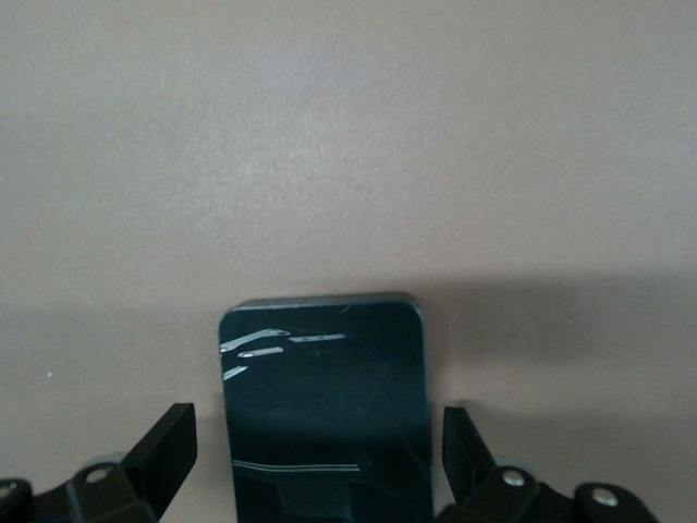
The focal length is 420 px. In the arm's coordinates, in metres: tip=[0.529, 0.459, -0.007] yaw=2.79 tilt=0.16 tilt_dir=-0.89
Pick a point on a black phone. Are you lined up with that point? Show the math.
Black phone: at (325, 373)
Going straight down, the gripper lands at: (323, 416)
Offset right in the picture ≈ 0.003 m
Offset up in the picture ≈ 0.023 m
Picture right, in the arm's axes = (cos(yaw), sin(yaw)) = (cos(2.79), sin(2.79)) = (-0.939, 0.344)
Picture up, in the arm's axes = (-sin(yaw), cos(yaw)) = (-0.344, -0.939)
Move = offset right × picture right + offset up × picture up = 0.003 × (-0.939, 0.344) + 0.023 × (-0.344, -0.939) = (-0.011, -0.021) m
Target = tip + move = (0.529, 0.459) + (-0.011, -0.021) = (0.518, 0.438) m
Length of the move = √((-0.011)² + (-0.021)²) = 0.024 m
Lined up (within 0.02 m)? 0.024 ≥ 0.02, so no
